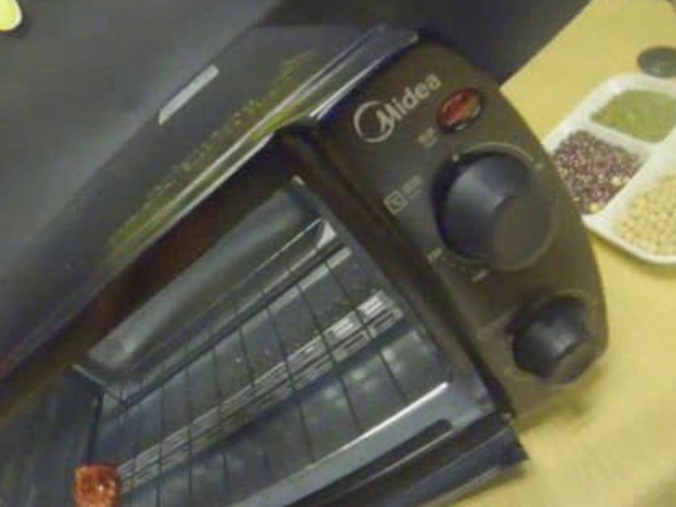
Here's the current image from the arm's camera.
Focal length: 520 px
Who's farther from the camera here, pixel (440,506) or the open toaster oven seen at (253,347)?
open toaster oven seen at (253,347)
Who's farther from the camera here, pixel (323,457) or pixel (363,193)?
pixel (323,457)
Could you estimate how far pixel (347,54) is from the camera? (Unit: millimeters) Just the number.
154
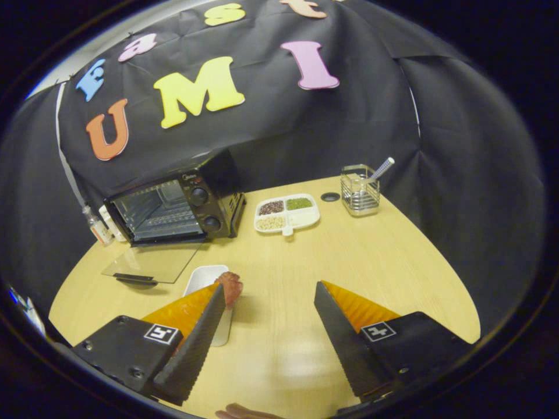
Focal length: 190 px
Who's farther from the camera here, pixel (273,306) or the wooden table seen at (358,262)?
wooden table seen at (358,262)
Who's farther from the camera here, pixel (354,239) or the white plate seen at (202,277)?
pixel (354,239)
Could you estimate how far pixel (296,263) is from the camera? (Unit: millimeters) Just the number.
321
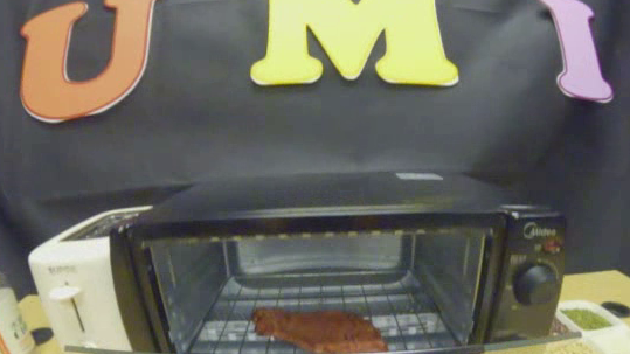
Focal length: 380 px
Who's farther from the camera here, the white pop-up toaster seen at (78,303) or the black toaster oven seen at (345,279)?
black toaster oven
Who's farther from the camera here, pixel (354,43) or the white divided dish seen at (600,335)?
pixel (354,43)
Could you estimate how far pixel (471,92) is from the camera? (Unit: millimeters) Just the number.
620
